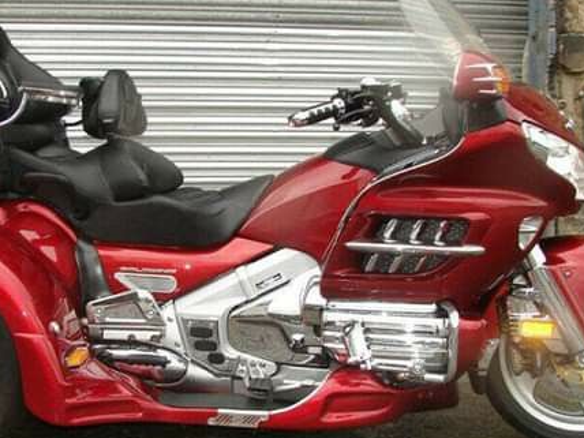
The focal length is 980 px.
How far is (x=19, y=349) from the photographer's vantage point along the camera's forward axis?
3324 mm

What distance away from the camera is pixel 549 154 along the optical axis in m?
3.44

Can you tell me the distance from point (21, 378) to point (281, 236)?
3.41 feet

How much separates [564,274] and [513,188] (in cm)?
42

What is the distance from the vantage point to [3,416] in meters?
3.34

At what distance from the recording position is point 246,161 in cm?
579

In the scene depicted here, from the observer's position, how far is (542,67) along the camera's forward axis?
5.80 metres

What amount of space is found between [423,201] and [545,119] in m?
0.54

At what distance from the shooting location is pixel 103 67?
556cm

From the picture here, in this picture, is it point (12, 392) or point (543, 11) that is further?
point (543, 11)

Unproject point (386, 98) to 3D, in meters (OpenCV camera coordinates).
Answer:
(0.32, -0.40, 3.34)

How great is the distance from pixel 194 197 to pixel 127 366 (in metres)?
0.67

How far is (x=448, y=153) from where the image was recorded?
3339mm

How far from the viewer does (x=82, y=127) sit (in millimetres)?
3933

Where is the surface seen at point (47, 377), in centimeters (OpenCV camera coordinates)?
(-84, 54, 332)

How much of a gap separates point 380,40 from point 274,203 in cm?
197

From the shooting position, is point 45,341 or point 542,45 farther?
point 542,45

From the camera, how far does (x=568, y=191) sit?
3472 millimetres

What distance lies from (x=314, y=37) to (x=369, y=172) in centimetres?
257

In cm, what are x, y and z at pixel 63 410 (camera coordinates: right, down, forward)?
(-79, 66, 335)

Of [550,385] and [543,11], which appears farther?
[543,11]
